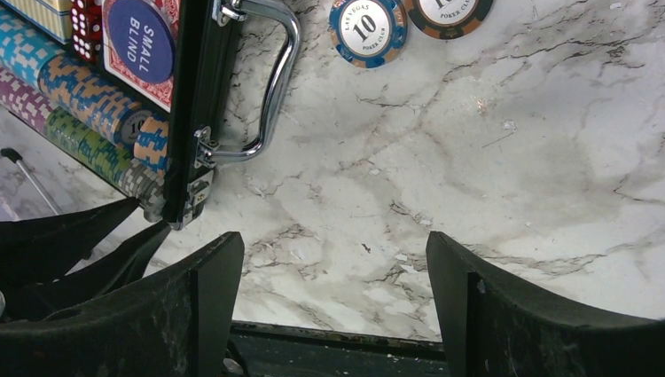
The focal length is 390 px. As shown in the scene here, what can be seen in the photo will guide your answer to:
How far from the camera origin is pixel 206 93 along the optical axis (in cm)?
23.2

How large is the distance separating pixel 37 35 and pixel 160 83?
0.360ft

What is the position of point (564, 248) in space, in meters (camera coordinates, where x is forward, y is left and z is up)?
(0.207, -0.129, -0.034)

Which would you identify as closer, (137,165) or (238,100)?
(238,100)

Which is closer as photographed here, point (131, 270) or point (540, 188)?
point (540, 188)

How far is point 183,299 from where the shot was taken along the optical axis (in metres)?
0.097

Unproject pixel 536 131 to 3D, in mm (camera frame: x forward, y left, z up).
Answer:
(183, -100, 28)

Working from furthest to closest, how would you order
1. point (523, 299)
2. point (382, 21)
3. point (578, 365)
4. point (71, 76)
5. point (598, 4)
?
point (71, 76) → point (382, 21) → point (598, 4) → point (523, 299) → point (578, 365)

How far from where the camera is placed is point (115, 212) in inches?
10.65

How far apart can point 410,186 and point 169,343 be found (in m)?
0.171

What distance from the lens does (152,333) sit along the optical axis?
8.2 cm

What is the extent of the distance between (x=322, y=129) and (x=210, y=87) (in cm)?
7.0

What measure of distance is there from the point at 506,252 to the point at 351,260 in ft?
0.371

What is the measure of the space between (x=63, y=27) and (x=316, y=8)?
18.1 centimetres

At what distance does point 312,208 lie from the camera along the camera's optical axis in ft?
0.929

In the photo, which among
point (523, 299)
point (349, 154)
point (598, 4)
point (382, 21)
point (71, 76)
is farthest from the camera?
point (71, 76)

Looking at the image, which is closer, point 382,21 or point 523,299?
point 523,299

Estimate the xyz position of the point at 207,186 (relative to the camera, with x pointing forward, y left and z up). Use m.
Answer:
(0.293, 0.094, 0.001)

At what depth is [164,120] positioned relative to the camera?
266mm

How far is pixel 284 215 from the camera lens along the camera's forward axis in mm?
301

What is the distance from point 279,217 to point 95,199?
25.4cm

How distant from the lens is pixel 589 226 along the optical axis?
194mm

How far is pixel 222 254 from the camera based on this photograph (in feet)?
0.412
